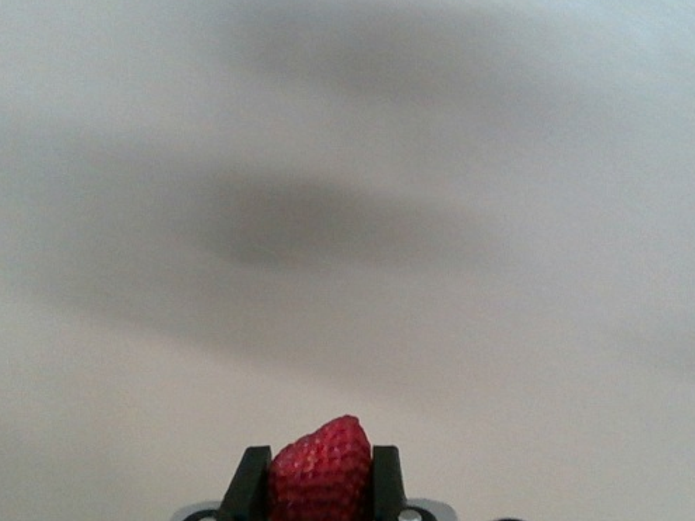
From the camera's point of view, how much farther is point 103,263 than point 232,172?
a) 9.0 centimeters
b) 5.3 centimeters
b
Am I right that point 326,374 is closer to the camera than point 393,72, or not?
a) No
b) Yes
a
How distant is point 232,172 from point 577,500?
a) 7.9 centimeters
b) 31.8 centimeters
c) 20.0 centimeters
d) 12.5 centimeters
b
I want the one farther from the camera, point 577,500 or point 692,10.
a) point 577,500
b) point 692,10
a
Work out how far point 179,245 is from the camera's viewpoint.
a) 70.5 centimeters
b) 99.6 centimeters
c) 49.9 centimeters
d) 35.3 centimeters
d
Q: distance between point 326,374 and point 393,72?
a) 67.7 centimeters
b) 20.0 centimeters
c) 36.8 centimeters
b
